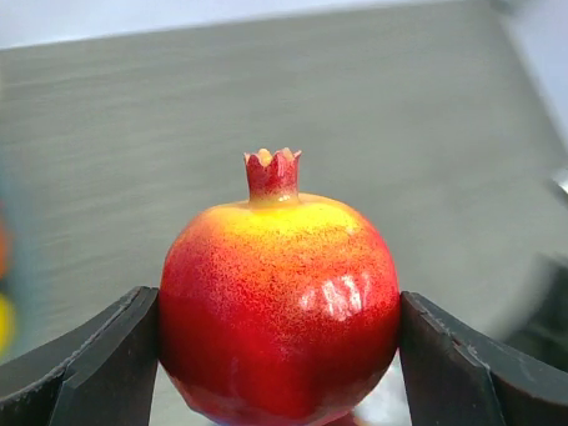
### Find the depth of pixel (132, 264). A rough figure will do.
Roughly 48 centimeters.

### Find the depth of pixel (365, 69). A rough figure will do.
Roughly 65 centimeters.

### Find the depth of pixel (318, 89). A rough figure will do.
Roughly 61 centimeters.

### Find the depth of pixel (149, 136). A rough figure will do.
Roughly 53 centimeters.

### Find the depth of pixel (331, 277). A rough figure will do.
Roughly 12 centimeters.

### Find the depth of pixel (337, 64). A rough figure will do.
Roughly 64 centimeters.

